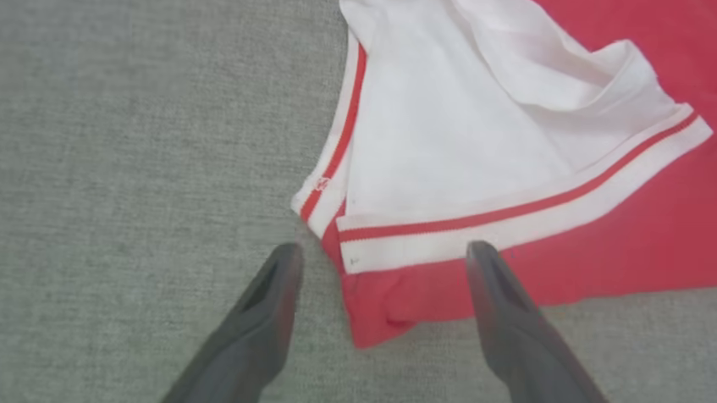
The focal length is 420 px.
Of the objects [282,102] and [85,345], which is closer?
[85,345]

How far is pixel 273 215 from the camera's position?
0.147 m

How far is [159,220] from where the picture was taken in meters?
0.143

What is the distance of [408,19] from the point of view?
0.562ft

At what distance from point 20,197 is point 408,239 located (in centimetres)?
12.7

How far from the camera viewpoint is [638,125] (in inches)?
6.30

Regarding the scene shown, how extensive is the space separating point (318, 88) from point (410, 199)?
5.7cm

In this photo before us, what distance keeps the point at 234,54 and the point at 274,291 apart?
0.113m

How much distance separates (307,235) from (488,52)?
102 mm

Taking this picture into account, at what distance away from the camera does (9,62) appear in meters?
0.159

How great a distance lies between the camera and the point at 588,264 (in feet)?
0.489

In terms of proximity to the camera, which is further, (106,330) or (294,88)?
(294,88)

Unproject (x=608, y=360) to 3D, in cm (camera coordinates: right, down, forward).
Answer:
(9.3, 5.9, 14.2)

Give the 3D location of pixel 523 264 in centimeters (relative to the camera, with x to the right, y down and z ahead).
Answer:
(6.0, 2.3, 14.6)

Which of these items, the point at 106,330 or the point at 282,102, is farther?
the point at 282,102

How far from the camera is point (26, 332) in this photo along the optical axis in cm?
13.0

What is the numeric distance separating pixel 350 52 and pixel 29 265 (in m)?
0.132

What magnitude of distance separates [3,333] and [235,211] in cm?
7.6

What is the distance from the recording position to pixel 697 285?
0.154 m

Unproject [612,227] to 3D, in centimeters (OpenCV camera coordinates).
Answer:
(10.0, 1.0, 15.4)

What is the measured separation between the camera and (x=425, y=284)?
0.140 m
